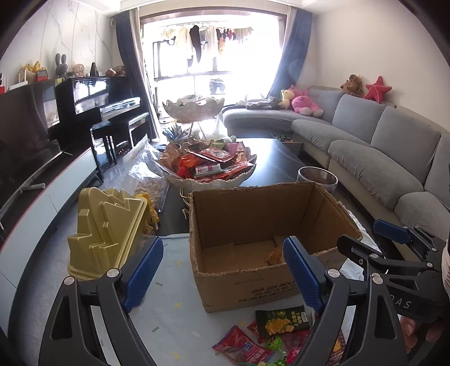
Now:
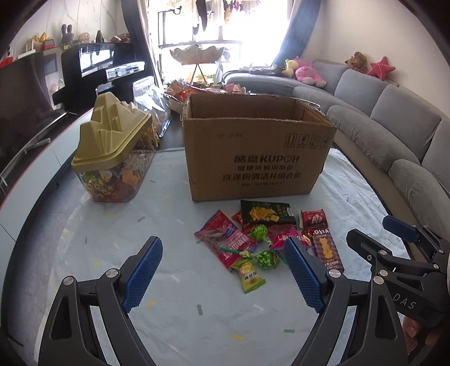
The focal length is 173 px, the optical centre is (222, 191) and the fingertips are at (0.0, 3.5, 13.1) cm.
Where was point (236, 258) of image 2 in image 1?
out of view
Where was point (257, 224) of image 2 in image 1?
[272, 337]
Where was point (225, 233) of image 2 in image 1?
[242, 349]
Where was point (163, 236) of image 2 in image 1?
[181, 349]
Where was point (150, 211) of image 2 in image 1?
[163, 321]
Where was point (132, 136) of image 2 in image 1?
[131, 243]
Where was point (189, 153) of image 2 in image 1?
[202, 291]
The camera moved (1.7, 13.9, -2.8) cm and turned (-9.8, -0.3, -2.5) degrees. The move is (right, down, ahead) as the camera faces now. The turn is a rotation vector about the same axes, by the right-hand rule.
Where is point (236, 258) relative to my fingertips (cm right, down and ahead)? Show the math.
Same point in image 1: out of view, so can't triangulate
Estimated depth ≈ 21.5 cm
Right of the camera ≈ 1.8 cm
Down from the camera ≈ 8.8 cm
Offset = (right, down, depth) - fingertips = (1.8, 8.8, 21.5) - (0.0, 3.5, 13.1) = (1.8, 5.3, 8.4) cm
Would the fingertips close on that exact spot? no
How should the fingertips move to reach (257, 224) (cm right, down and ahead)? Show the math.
Same point in image 1: (272, 337)
Lens distortion: too large to triangulate
Estimated depth ≈ 24.9 cm
Right of the camera ≈ 5.1 cm
Down from the camera ≈ 4.9 cm
Offset = (right, down, depth) - fingertips = (5.1, 4.9, 24.9) - (0.0, 3.5, 13.1) = (5.1, 1.4, 11.8) cm
Would the fingertips close on that exact spot? no
